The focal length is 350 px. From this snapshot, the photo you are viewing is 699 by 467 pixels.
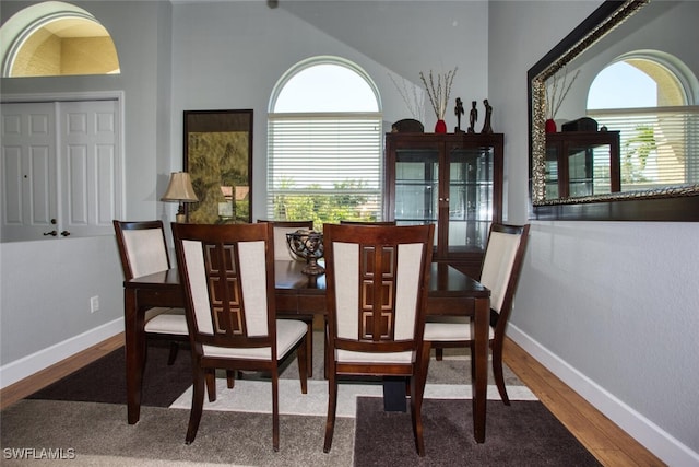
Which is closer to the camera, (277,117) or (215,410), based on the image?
(215,410)

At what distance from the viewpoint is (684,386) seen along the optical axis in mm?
1450

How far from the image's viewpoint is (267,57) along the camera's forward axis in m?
3.92

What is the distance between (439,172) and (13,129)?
14.9 ft

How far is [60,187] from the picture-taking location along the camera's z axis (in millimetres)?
3775

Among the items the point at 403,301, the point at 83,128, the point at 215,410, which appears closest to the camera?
the point at 403,301

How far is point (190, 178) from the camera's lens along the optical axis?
376 cm

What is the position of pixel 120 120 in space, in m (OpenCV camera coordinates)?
(-2.37, -1.16, 3.67)

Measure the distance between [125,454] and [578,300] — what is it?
254cm

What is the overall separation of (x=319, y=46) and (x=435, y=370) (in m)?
3.43

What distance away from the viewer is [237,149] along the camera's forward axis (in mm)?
3930

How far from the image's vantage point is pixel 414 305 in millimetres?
1469

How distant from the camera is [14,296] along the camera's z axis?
7.31 feet

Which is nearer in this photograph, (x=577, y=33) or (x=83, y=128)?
(x=577, y=33)

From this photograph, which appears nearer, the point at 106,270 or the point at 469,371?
the point at 469,371

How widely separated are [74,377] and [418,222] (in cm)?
297

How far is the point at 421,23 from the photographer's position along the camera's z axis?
3.81 metres

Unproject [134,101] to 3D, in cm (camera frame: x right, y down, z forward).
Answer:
(-222, -136, 366)

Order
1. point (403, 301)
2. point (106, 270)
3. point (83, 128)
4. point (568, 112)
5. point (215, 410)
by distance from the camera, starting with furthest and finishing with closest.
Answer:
point (83, 128) → point (106, 270) → point (568, 112) → point (215, 410) → point (403, 301)

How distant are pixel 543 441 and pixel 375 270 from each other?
119 cm

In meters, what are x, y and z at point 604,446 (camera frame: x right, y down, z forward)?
(1.18, 0.99, 1.64)

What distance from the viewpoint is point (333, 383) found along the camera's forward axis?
1.54 meters

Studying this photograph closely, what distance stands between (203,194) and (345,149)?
1.66 m
